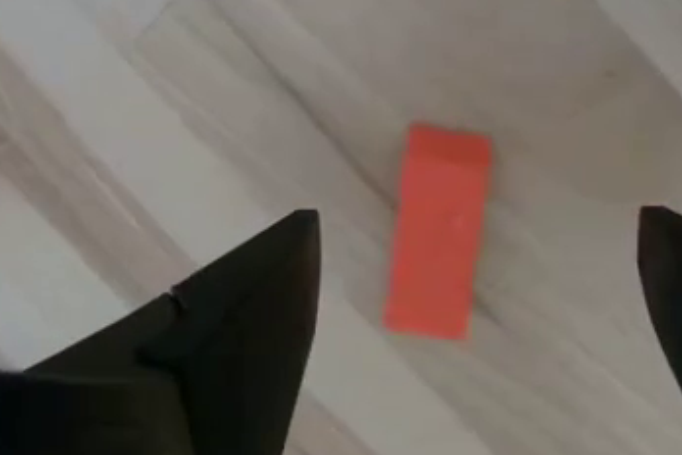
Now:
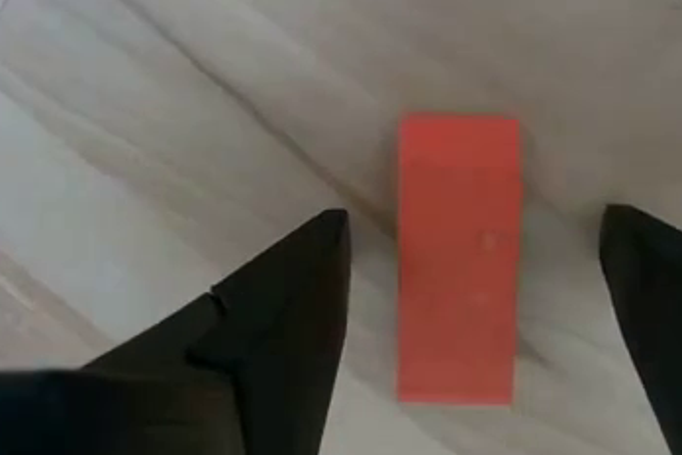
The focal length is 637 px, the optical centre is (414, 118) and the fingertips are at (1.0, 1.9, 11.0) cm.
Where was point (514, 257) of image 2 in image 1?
[475, 236]
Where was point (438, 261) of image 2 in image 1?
[419, 229]
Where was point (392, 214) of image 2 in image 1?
[394, 194]
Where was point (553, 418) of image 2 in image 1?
[490, 356]
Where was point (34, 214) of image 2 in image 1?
[153, 163]
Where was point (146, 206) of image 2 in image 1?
[229, 168]
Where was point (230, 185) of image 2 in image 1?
[287, 162]
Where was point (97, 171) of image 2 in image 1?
[199, 140]
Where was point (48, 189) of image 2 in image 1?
[165, 147]
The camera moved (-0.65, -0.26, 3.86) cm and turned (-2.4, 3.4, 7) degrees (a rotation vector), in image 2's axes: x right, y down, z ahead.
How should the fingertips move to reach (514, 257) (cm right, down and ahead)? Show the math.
In image 1: (475, 236)
Lens distortion: small
Corrected for the turn = (475, 236) rotated by (2.4, -3.4, -7) degrees = (449, 202)
Disparity in x = 449 - 514 = -65 px
Pixels from centre = 449 - 414 = 35 px
Depth = (focal length * move right - pixels from centre * move ahead) / disparity = (637 * (-0.65) - 35 * 3.86) / (-65) = (-414.05 - 135.1) / (-65) = -549.15 / (-65) = 8.4 cm
Right of the camera = (x - centre x) * depth / focal length = (514 - 414) * 8.4 / 637 = 1.3 cm
Down from the camera = (y - centre y) * depth / focal length = (257 - 118) * 8.4 / 637 = 1.8 cm
From the fingertips = (right, down, depth) - fingertips = (1.3, 1.8, 8.4) - (1.0, 1.9, 11.0) = (0.3, -0.1, -2.6) cm
Between the fingers? yes
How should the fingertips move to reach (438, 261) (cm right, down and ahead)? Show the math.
In image 1: (419, 229)
Lens distortion: small
Corrected for the turn = (419, 229) rotated by (2.4, -3.4, -7) degrees = (393, 203)
Disparity in y = 203 - 261 = -58 px
Pixels from centre = 203 - 118 = 85 px
Depth = (focal length * move down - pixels from centre * move ahead) / disparity = (637 * (-0.26) - 85 * 3.86) / (-58) = (-165.62 - 328.1) / (-58) = -493.72 / (-58) = 8.5 cm
Right of the camera = (x - centre x) * depth / focal length = (438 - 414) * 8.5 / 637 = 0.3 cm
Down from the camera = (y - centre y) * depth / focal length = (261 - 118) * 8.5 / 637 = 1.9 cm
From the fingertips = (right, down, depth) - fingertips = (0.3, 1.9, 8.5) - (1.0, 1.9, 11.0) = (-0.7, 0.0, -2.5) cm
Between the fingers? yes
